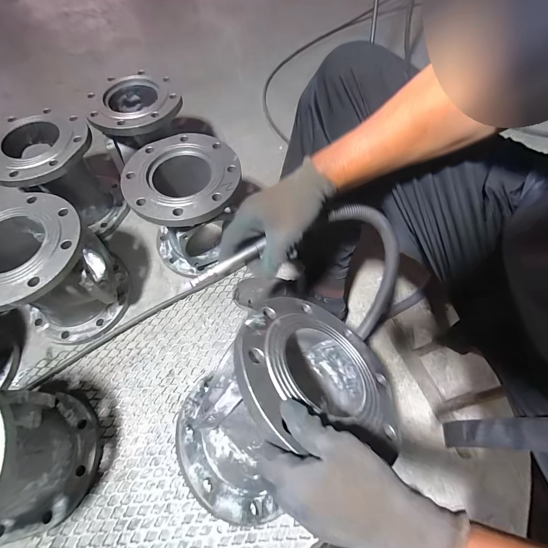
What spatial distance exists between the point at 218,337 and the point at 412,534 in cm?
51.4

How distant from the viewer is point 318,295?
1.960 ft

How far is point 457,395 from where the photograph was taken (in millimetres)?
640

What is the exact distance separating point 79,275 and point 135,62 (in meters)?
1.509

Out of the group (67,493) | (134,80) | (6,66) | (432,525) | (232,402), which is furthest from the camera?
(6,66)

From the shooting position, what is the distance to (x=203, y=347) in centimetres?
66.1

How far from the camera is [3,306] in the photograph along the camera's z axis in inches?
17.44

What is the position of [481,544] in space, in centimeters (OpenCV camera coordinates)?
(13.9, 18.4, 20.5)

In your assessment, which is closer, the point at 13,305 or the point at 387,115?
the point at 387,115

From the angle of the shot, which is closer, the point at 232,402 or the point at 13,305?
the point at 232,402

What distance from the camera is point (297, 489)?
0.248m

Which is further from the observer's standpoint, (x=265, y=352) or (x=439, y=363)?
(x=439, y=363)

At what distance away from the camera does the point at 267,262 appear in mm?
352

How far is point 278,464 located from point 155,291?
1.855 feet

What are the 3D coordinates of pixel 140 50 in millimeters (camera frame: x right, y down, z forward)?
(-689, -1145, 1426)

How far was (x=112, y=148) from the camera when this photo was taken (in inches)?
28.00

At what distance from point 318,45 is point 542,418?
152.7 cm

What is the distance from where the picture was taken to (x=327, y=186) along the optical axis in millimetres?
326

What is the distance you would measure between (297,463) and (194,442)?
0.252m

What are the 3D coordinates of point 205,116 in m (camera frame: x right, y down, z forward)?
(-0.269, -0.605, 1.091)

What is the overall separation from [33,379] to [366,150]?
79.3cm

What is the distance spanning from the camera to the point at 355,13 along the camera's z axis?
216.8 centimetres

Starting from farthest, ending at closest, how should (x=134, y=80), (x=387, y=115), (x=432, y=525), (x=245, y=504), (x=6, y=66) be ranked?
(x=6, y=66) → (x=134, y=80) → (x=245, y=504) → (x=387, y=115) → (x=432, y=525)
